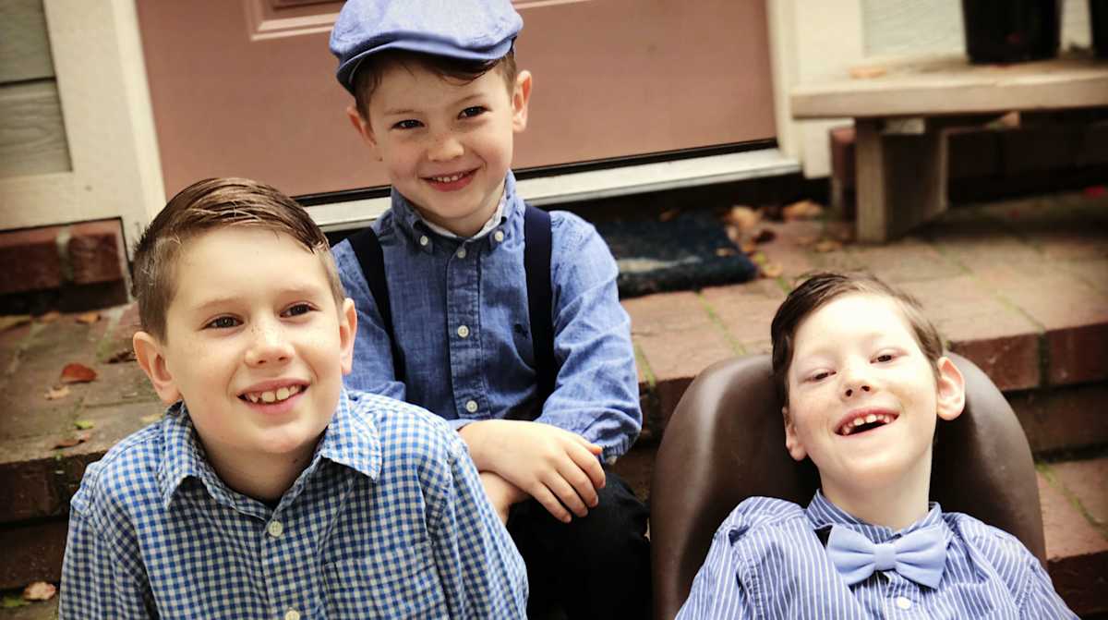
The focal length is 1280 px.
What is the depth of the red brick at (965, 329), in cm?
270.5
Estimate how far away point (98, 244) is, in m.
3.057
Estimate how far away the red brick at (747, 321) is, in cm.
297.9
